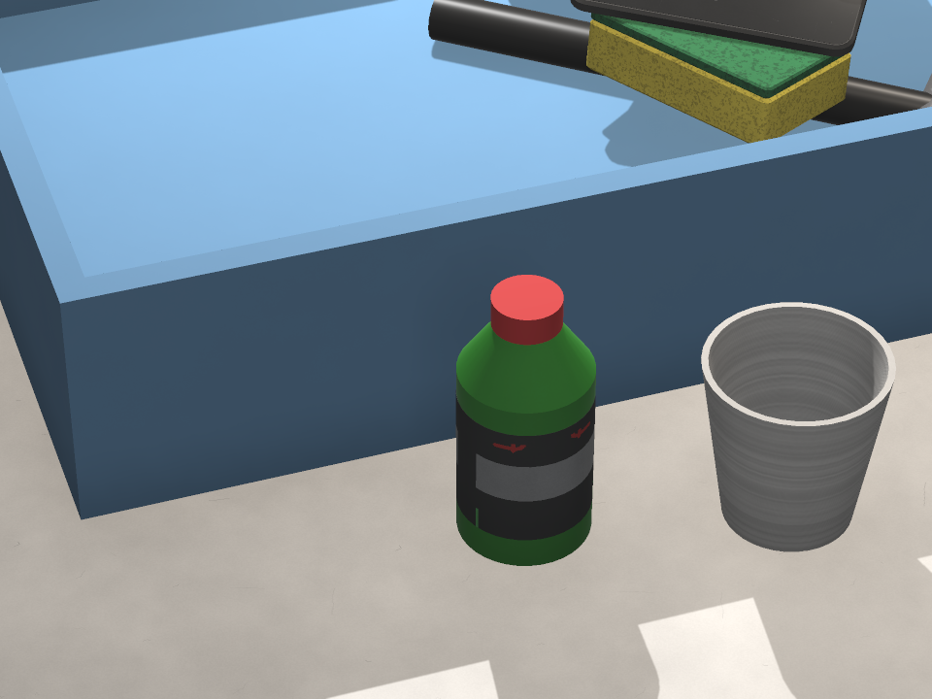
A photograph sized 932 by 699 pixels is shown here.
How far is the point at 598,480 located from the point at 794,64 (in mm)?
258

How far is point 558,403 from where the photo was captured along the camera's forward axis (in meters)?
1.405

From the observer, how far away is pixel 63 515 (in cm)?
148.2

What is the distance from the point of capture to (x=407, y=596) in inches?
56.80

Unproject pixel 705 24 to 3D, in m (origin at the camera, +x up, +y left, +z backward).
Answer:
(0.157, -0.116, -1.653)

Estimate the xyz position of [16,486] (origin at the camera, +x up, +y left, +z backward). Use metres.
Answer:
(-0.060, 0.197, -1.496)

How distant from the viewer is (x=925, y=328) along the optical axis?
62.01 inches

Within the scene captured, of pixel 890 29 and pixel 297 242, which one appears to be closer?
pixel 297 242

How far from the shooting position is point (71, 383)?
1431mm

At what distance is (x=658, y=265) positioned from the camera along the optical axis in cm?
149.7

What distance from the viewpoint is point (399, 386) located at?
1492 millimetres

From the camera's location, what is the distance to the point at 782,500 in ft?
4.721

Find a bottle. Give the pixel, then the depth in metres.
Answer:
[525,429], 1.408 metres

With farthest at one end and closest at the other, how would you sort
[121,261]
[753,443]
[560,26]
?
[560,26] > [121,261] > [753,443]

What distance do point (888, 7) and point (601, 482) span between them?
0.402 m

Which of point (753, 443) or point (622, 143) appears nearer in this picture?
point (753, 443)

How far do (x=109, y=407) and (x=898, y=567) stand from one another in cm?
34.2

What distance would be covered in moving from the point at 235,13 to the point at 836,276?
0.400 metres
